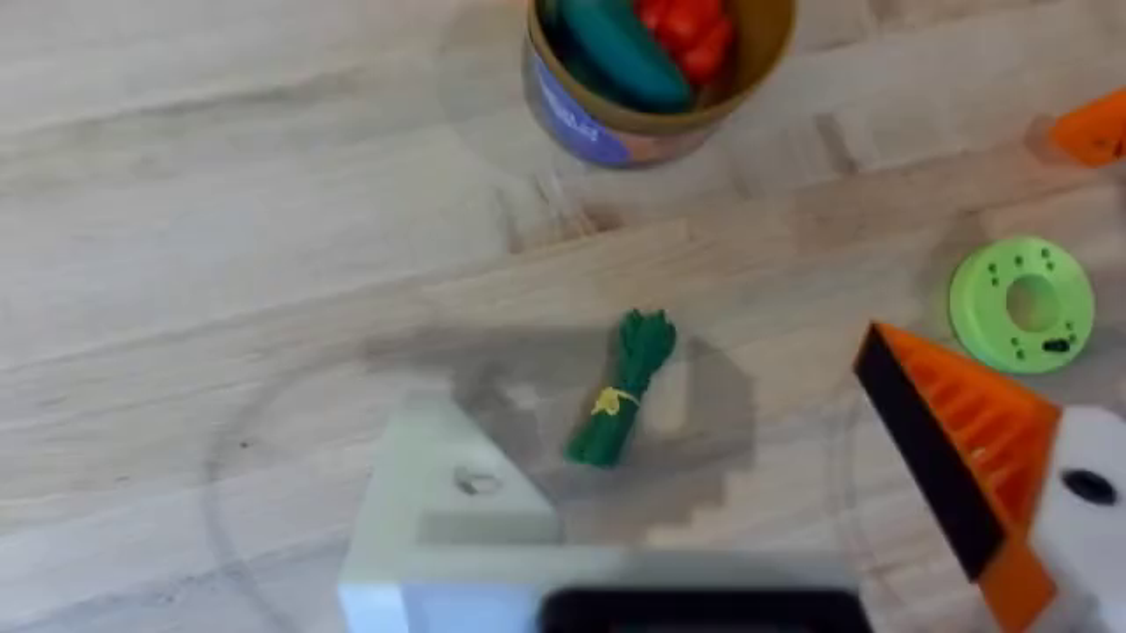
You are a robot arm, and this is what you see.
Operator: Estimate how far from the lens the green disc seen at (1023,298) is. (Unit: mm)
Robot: 423 millimetres from the camera.
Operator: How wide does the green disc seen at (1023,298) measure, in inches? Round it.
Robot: The green disc seen at (1023,298): about 4 inches.
